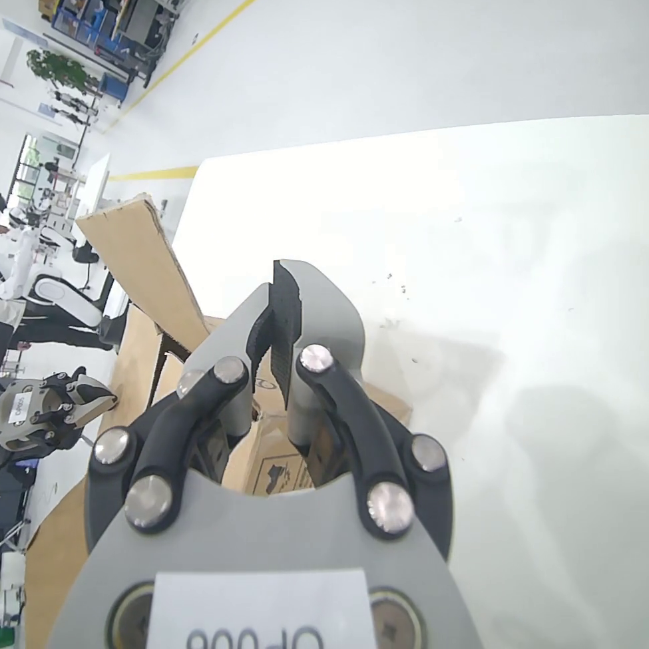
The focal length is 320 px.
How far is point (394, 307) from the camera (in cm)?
29.6
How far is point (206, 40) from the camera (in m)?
3.022
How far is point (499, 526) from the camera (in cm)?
19.7
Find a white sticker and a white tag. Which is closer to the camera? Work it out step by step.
White sticker: pixel (18, 415), depth ~ 33.6 cm
White tag: pixel (307, 608), depth ~ 4.4 cm
Compare the depths: 4.4 < 33.6
Closer to the camera: white tag
